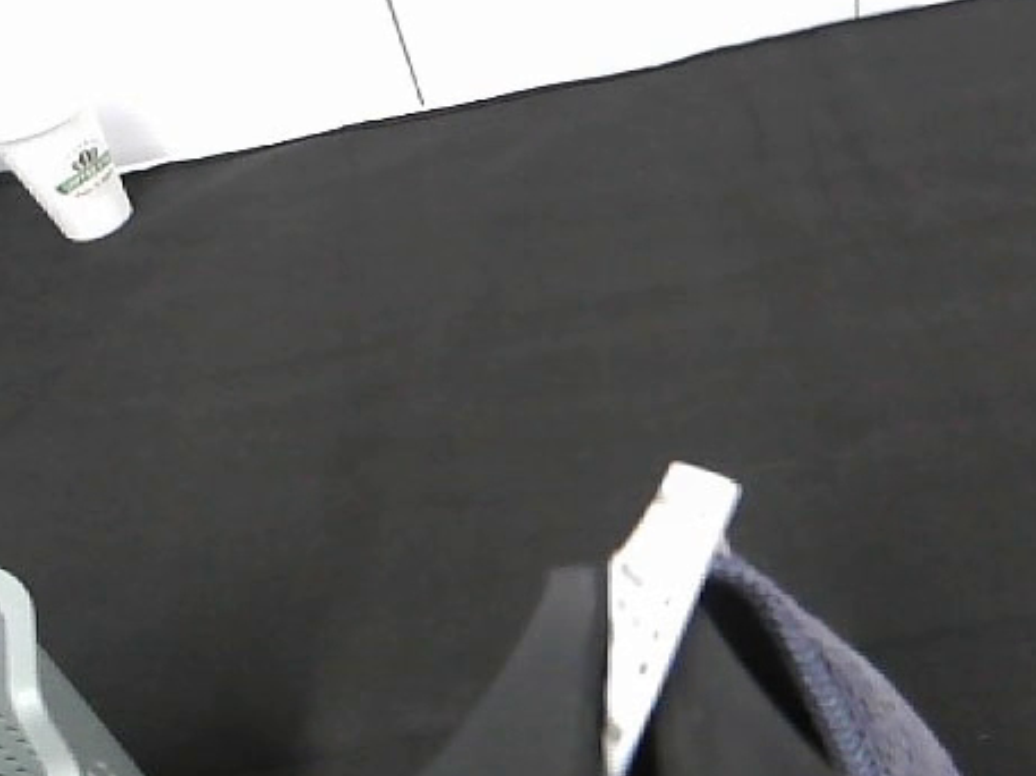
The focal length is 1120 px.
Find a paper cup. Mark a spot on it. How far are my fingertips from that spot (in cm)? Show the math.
Where the fingertips would meet: pixel (608, 646), depth ≈ 12.1 cm
Paper cup: pixel (48, 139), depth ≈ 85.4 cm
Ahead = object depth − fingertip depth = 85.4 − 12.1 = 73.3 cm
Right of the fingertips ≈ -42.4 cm
Down from the fingertips ≈ -19.2 cm
Total distance = √(ahead² + right² + down²) = √(73.3² + (-42.4)² + (-19.2)²) = 86.8 cm
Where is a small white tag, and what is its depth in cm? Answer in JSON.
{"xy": [656, 572], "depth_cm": 10.4}
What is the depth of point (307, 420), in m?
0.729
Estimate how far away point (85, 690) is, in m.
0.604
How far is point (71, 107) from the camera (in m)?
0.858
